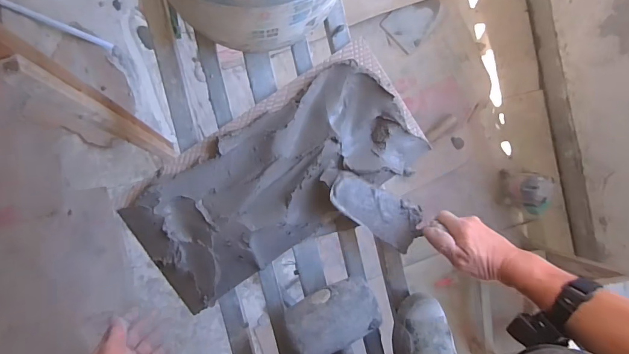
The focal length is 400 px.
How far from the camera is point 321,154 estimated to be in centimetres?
58.3

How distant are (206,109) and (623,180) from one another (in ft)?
3.841

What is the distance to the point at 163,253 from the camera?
55.9 cm

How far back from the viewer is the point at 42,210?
44.46 inches

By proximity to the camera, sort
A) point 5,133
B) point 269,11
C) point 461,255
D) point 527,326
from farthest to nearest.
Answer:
point 5,133 > point 461,255 > point 527,326 > point 269,11

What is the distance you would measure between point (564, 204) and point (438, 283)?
1.637 ft

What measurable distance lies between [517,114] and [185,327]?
4.318 feet

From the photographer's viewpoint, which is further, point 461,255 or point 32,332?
point 32,332

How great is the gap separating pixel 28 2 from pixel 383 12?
1.010 metres

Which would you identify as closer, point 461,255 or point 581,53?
point 461,255

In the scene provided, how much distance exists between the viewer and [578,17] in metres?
1.135

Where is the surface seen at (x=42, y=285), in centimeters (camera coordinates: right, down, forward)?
(-77.8, 31.1, 114.3)

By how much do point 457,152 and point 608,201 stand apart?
453 millimetres

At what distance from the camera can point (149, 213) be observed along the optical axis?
0.549 metres

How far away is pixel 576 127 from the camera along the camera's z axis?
1.234m

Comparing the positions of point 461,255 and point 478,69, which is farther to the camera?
point 478,69

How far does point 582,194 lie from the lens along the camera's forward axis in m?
1.270

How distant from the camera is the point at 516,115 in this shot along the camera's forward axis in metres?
1.428

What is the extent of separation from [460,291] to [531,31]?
2.933ft

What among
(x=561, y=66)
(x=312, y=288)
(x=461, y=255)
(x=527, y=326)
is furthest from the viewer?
(x=561, y=66)

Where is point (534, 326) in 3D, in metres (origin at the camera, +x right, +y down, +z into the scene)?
(0.253, 0.172, 0.461)

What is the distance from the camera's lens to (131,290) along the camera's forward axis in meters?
1.193

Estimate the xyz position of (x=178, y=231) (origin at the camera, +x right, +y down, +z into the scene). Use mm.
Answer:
(-191, 77, 561)
